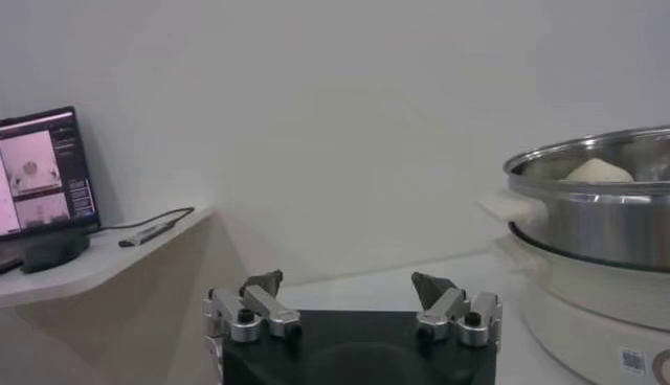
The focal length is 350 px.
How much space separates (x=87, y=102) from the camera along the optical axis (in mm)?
704

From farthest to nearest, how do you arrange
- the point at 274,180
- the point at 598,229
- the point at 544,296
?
the point at 274,180 > the point at 544,296 > the point at 598,229

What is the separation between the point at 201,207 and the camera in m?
0.713

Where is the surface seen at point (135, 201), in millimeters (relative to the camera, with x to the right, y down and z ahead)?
(-433, 16, 736)

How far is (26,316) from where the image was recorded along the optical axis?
82.1 centimetres

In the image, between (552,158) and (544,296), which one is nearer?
(544,296)

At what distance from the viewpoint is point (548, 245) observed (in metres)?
0.354

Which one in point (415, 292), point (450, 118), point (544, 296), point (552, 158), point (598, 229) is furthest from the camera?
point (450, 118)

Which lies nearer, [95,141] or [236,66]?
[236,66]

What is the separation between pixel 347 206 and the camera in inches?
27.43

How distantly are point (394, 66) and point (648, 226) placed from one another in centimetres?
47.2

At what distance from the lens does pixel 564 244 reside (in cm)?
33.3

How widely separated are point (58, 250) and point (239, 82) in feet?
1.337

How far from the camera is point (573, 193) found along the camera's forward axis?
12.23 inches

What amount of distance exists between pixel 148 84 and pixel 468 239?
71.2 cm

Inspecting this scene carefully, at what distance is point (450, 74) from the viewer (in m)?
0.632

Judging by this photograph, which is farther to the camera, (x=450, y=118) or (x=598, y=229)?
(x=450, y=118)

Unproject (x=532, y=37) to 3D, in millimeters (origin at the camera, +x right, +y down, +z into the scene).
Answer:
(348, -278, 606)

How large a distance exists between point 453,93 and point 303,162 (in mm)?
314

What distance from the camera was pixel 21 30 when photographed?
689mm

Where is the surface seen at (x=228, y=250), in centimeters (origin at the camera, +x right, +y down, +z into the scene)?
(-23.2, 12.2, 74.0)

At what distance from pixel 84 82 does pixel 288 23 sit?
439 millimetres

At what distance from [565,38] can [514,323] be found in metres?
0.497
